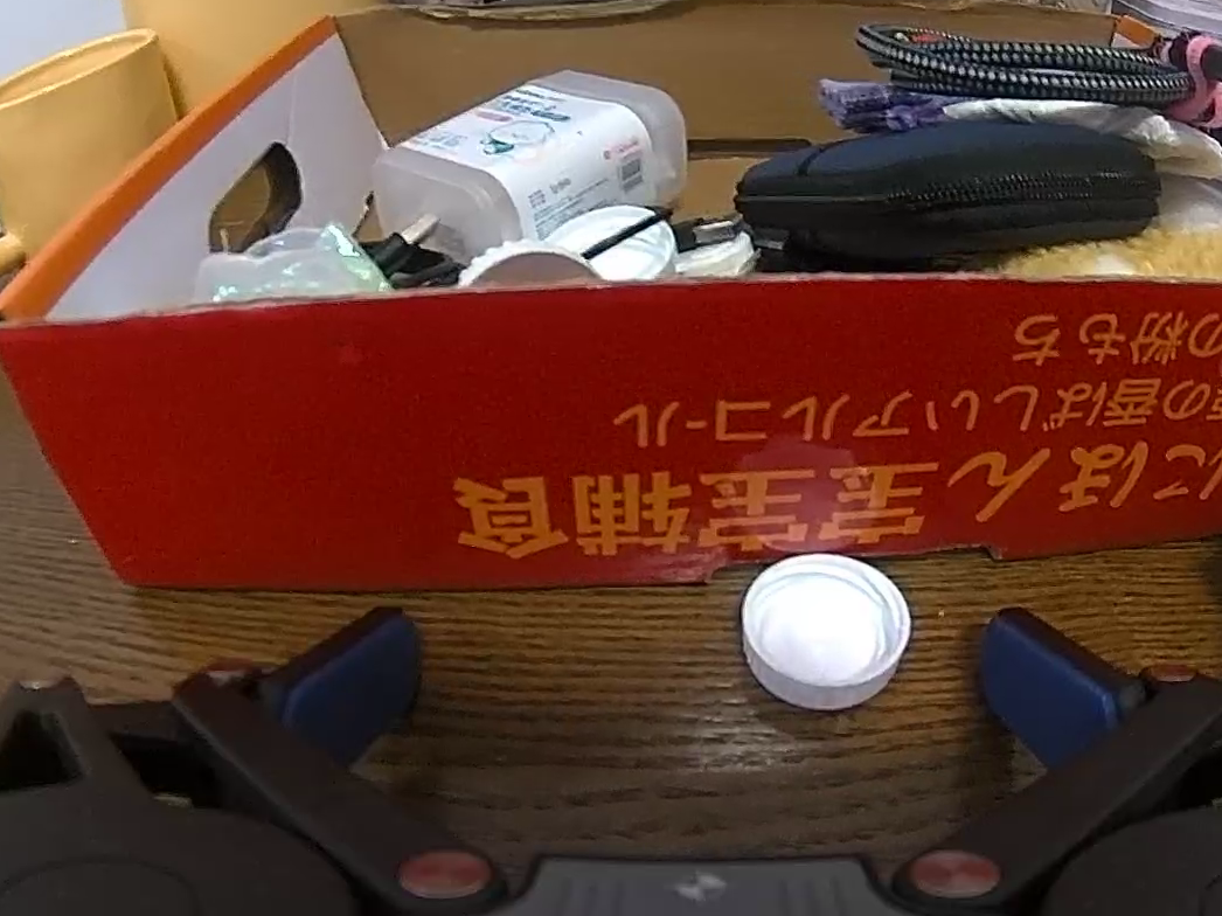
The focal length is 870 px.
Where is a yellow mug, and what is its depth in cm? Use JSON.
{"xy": [68, 122], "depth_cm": 25.6}
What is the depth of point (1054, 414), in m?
0.143
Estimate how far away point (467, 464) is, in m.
0.140
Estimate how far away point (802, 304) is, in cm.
12.4
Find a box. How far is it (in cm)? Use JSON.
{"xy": [626, 434], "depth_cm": 13.9}
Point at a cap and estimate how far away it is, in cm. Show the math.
Pixel: (820, 623)
Edge pixels: (742, 632), (909, 632)
Apparent span = 909 - 742 = 167 px
True span ≈ 3.0 cm
Distance from the camera = focal length * true span / apparent span = 870 * 3.0 / 167 = 15.6 cm
